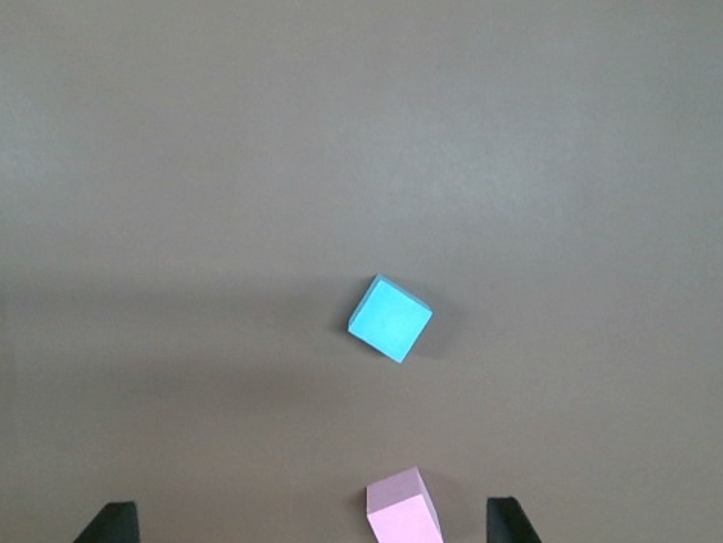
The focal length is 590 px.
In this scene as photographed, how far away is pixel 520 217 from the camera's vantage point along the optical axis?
614mm

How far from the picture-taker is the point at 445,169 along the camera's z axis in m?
0.61

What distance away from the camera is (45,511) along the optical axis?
2.101 feet

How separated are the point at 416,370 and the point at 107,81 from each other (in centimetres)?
43.6

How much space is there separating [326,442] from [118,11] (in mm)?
493

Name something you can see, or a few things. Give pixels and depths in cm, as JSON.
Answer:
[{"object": "teal cube", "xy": [390, 320], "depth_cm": 56.6}, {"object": "pink cube", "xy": [404, 514], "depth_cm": 57.8}, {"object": "brown table", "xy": [318, 106], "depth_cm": 60.4}]

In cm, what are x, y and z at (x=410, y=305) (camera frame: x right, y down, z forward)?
(4.6, 3.2, 56.5)

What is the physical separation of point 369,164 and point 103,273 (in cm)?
30.1

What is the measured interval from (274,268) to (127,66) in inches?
9.91

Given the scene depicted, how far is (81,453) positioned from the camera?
0.64 meters

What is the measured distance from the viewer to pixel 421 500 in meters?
0.58

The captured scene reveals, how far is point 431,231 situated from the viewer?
2.019 feet

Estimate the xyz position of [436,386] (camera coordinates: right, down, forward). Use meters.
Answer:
(0.080, 0.123, 0.630)

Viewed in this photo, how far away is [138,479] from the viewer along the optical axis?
63.8 cm

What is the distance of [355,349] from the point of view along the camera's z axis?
62.6cm
